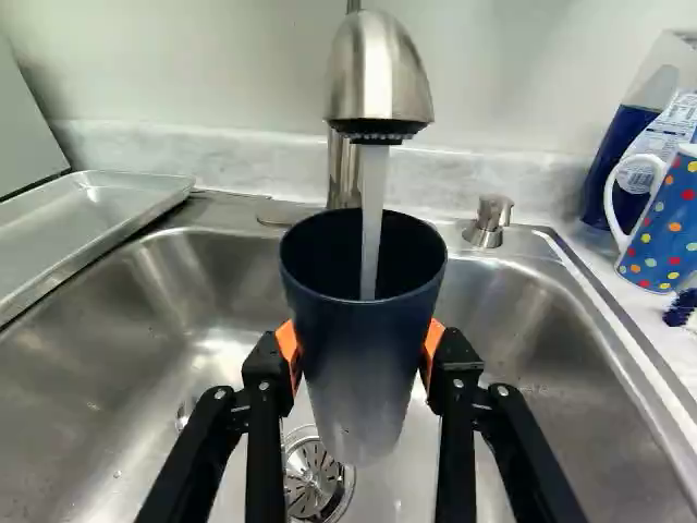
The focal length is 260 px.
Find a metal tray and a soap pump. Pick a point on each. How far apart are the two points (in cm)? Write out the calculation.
Metal tray: at (93, 223), depth ≈ 35.1 cm
Soap pump: at (492, 217), depth ≈ 33.0 cm
Offset in the image plane ≈ 53.7 cm
Depth offset = 35.1 - 33.0 = 2.1 cm
Distance = √(offset in the image plane² + depth offset²) = √(53.7² + 2.1²) = 53.7 cm
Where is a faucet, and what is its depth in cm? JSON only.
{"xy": [379, 71], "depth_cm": 10.6}
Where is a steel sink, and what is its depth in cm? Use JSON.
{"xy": [99, 360], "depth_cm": 29.0}
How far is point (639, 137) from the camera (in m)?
0.275
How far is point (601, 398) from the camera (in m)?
0.227
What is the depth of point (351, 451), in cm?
16.0
